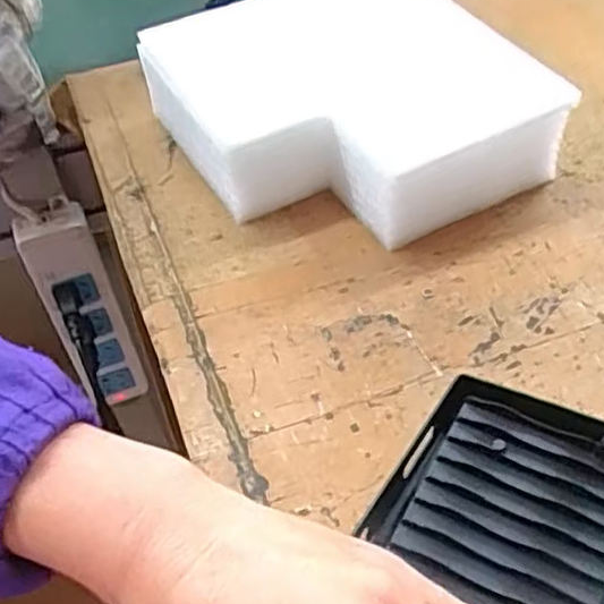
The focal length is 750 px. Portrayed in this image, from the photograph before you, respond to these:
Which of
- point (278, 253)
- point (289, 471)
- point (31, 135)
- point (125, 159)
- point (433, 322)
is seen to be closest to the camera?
point (289, 471)

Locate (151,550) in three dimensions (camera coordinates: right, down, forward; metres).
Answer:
(-0.046, 0.076, 0.230)

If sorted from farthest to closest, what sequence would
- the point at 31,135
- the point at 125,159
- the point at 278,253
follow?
1. the point at 31,135
2. the point at 125,159
3. the point at 278,253

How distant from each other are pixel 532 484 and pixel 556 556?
3.3 cm

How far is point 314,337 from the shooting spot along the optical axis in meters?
0.393

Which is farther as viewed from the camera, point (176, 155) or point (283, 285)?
point (176, 155)

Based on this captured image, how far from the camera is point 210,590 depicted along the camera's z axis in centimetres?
21.7

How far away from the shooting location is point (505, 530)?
0.969 ft

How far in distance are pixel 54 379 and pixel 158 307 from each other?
0.138m

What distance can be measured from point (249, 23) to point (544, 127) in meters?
0.216

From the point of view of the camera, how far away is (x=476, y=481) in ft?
1.021

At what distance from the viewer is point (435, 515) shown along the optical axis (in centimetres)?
30.3

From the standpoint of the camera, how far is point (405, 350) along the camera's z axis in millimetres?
385

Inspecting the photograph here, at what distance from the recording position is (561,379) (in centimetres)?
36.9

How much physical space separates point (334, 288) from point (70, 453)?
0.642 feet

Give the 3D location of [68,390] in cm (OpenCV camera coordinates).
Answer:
(-8.6, 3.3, 28.5)

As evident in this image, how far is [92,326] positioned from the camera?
0.697m

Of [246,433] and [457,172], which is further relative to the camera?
[457,172]

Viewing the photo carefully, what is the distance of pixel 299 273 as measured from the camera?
0.431 meters

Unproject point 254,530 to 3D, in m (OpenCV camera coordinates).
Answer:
(-0.015, 0.072, 0.235)

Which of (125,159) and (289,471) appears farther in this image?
(125,159)

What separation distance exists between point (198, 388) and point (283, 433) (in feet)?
0.169

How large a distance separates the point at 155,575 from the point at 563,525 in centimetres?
16.4
